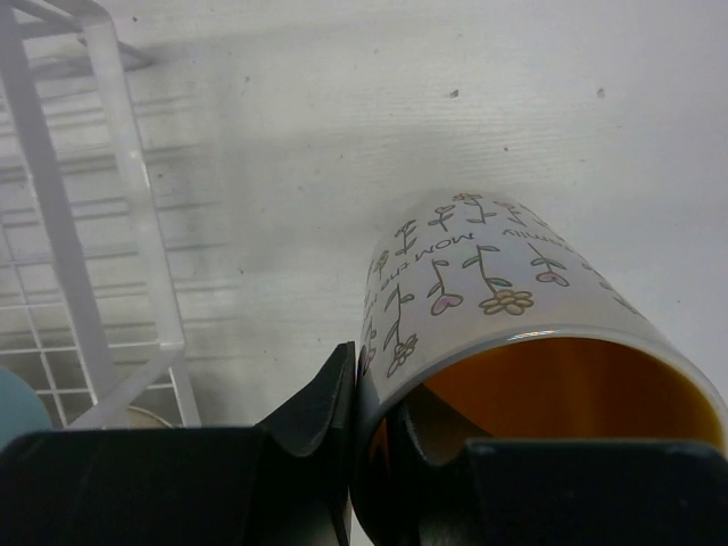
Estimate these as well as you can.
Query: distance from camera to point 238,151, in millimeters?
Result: 258
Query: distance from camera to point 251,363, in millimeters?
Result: 295
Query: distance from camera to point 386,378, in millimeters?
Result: 101
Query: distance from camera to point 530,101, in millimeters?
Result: 236
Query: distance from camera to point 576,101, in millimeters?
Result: 233
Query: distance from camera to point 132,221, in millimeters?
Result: 211
